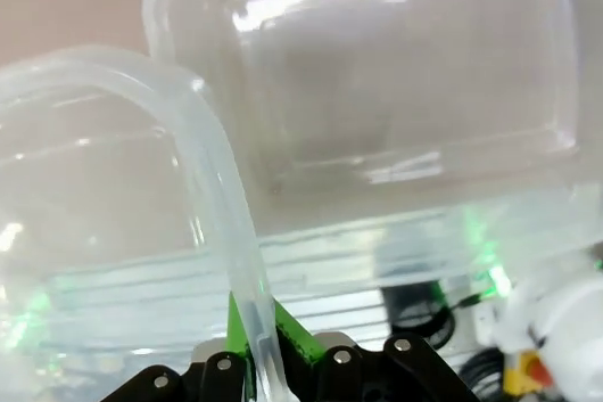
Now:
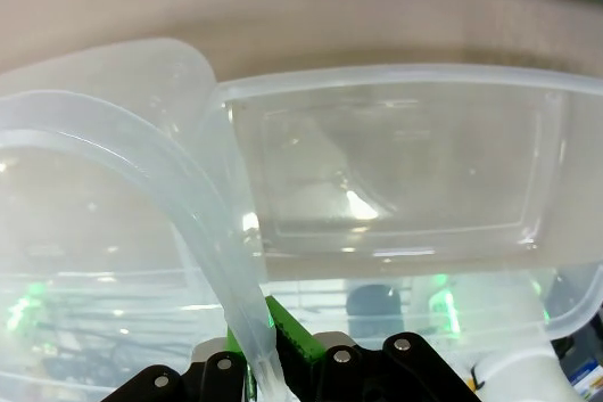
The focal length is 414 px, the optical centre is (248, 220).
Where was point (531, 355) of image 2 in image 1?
[595, 290]
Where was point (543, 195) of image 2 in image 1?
[570, 89]
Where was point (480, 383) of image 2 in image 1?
[541, 338]
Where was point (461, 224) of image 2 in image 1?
[491, 130]
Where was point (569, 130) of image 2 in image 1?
[578, 14]
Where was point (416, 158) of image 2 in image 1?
[428, 52]
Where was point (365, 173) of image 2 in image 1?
[376, 74]
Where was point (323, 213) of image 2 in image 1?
[336, 129]
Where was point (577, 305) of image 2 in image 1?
out of view
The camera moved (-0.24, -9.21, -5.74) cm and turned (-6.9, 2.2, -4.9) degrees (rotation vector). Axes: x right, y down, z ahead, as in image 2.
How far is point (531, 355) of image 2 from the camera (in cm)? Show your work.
Match in image 1: (595, 290)
Lens distortion: too large to triangulate
Depth ≈ 36.6 cm
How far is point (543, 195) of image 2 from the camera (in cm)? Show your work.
Match in image 1: (570, 89)
Lens distortion: too large to triangulate
Depth ≈ 30.6 cm
